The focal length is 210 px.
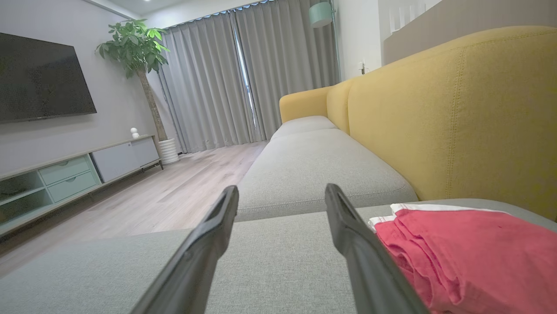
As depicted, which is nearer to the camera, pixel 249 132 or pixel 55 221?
pixel 55 221

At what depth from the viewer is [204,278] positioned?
0.225 ft

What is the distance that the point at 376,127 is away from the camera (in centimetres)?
89.7

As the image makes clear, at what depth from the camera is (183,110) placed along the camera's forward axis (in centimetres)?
371.9

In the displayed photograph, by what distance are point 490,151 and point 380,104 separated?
17.71 inches

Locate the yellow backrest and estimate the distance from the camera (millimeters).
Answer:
[456,113], 449 millimeters

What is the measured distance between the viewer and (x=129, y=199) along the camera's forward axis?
1.939m

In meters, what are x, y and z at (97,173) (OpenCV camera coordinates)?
(-1.733, -0.008, 1.996)

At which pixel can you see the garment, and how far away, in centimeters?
[461, 249], 19.2 centimeters

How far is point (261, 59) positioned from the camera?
3350 millimetres

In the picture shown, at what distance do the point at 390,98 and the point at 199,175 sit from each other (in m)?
2.013

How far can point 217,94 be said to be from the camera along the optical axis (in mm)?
3590

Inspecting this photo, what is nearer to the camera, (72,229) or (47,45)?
(72,229)

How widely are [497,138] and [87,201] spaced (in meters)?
2.967

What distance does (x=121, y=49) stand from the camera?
2.601m

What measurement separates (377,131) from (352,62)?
6.338 feet

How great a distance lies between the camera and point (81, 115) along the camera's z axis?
7.276ft

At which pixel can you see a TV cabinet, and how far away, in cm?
[74, 170], 179.1 cm

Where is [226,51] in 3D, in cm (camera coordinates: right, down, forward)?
(-82.6, -194.4, 336.6)

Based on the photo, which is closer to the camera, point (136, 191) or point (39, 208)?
point (39, 208)
